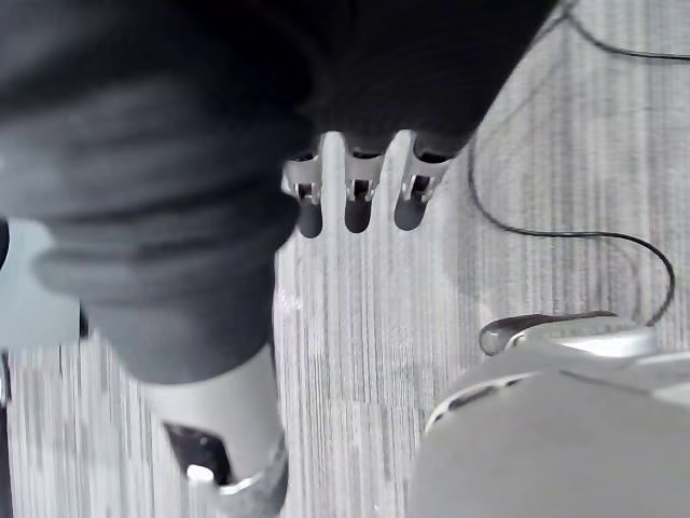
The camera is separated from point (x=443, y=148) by 10 cm.
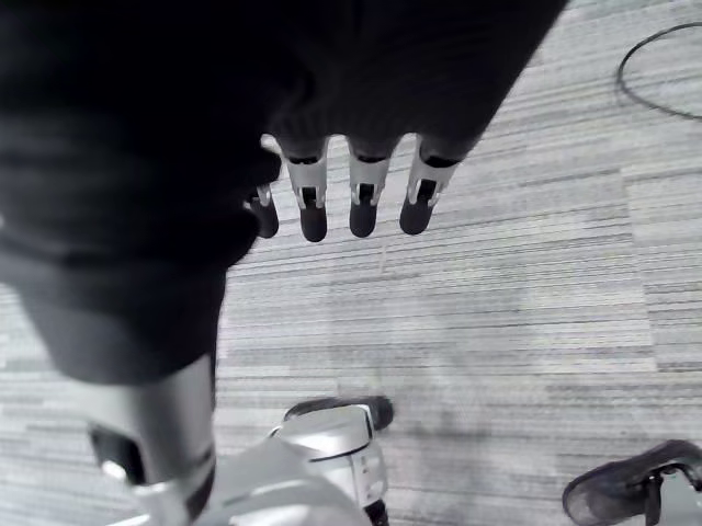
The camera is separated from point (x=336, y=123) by 8 cm.
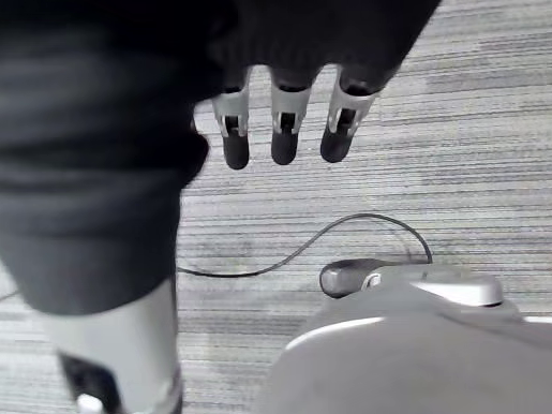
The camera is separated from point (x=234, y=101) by 13 cm.
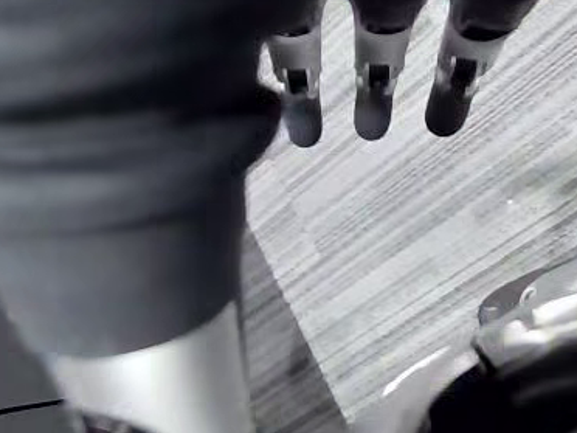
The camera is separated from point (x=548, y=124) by 53 cm.
